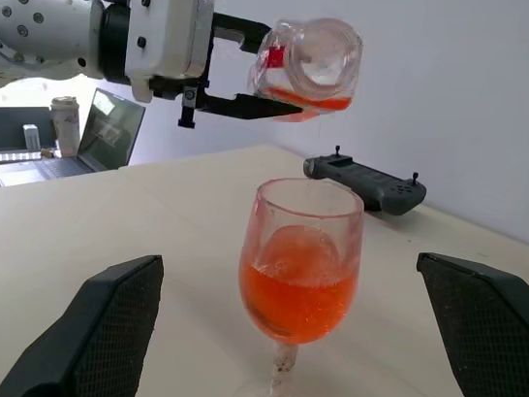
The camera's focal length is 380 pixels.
### I'd like to know which is nearer the camera: the bottle or the dark handheld controller.
[A] the bottle
[B] the dark handheld controller
[A] the bottle

### what is distance of the laptop to the camera
[A] 1.06 m
[B] 0.52 m
[C] 0.26 m
[D] 2.16 m
[A] 1.06 m

### Planning a pinch grasp: is the bottle narrower than the 0.1 m finger gap?
[A] Yes
[B] No
[A] Yes

